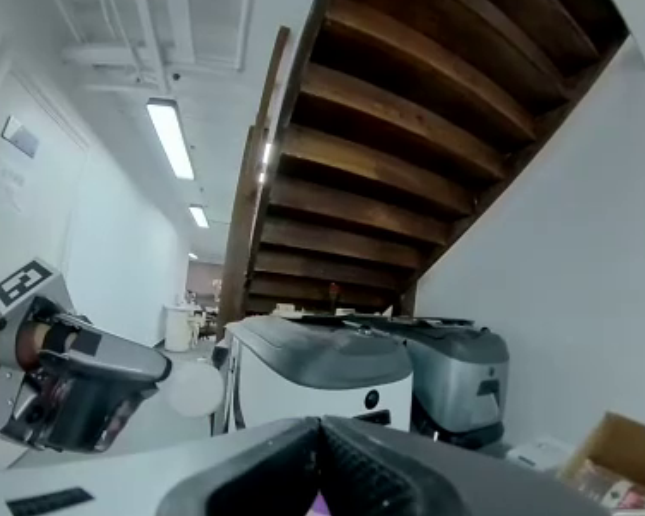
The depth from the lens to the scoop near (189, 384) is 17 cm.
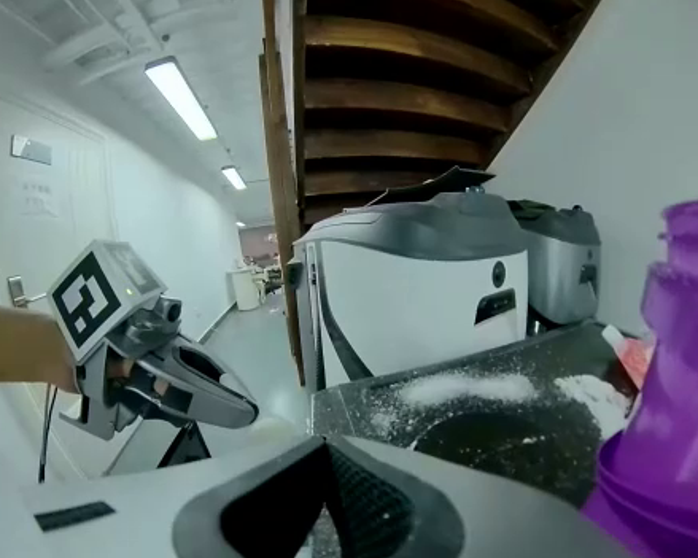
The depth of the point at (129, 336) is 13 cm.
